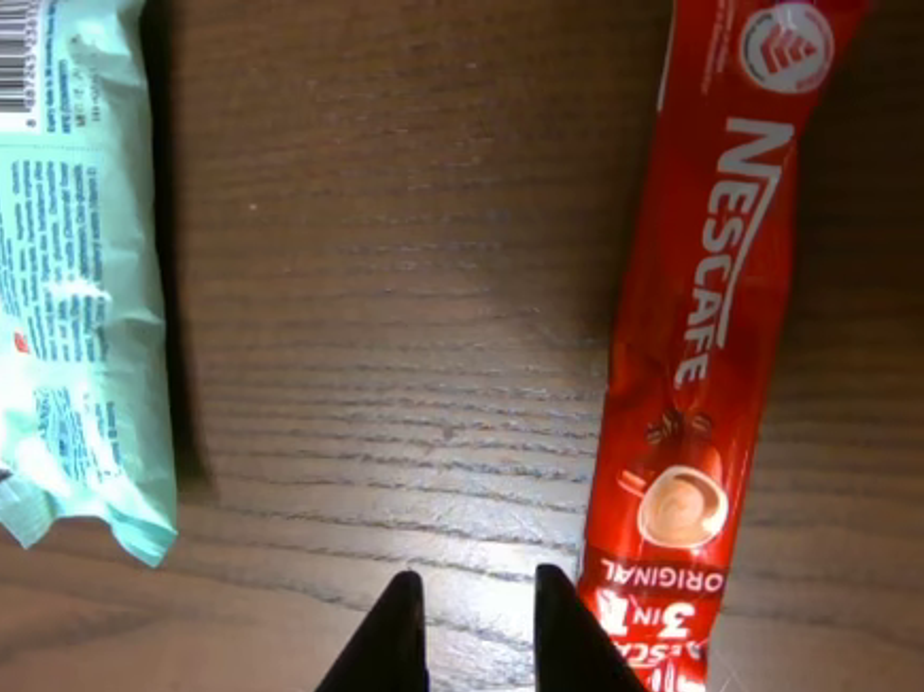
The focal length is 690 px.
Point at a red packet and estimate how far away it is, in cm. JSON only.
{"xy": [759, 49], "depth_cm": 10.6}
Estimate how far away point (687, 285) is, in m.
0.12
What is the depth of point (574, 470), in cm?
14.6
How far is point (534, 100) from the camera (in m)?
0.13
